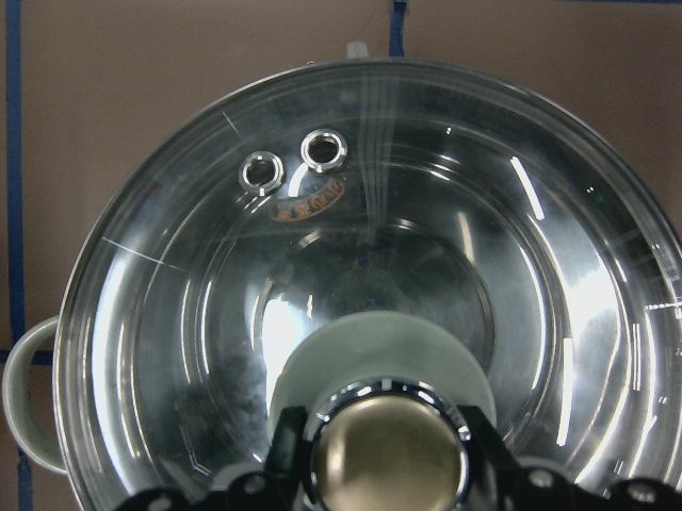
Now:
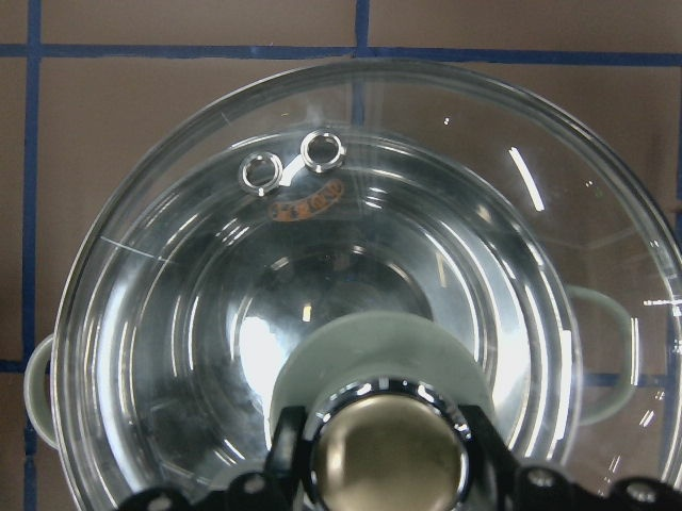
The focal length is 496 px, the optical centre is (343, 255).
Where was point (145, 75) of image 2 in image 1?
[145, 15]
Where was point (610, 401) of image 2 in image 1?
out of view
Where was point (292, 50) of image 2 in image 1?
out of view
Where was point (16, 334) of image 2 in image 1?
[3, 320]
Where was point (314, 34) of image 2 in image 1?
out of view
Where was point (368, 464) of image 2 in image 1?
moved
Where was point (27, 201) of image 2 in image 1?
[11, 166]
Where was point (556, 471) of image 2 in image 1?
on the gripper
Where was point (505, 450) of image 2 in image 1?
on the gripper
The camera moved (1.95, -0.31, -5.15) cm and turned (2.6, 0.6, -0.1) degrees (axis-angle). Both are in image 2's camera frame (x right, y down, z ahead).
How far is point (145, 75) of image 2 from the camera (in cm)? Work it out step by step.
In image 1: (145, 15)
Lens distortion: small
Without the rotation = (145, 15) rotated by (-2.6, -0.6, 0.1) degrees = (143, 41)
Shift in y = 41 − 75 = -34 px
Pixels from centre = 41 − 255 = -214 px
Depth = (focal length × move down − pixels from centre × move ahead) ÷ shift = (496 × (-0.31) − (-214) × (-5.15)) ÷ (-34) = (-153.76 − 1102.1) ÷ (-34) = -1255.86 ÷ (-34) = 36.9 cm
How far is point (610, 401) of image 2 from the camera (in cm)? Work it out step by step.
In image 1: out of view, so can't triangulate
Estimated depth ≈ 24.3 cm
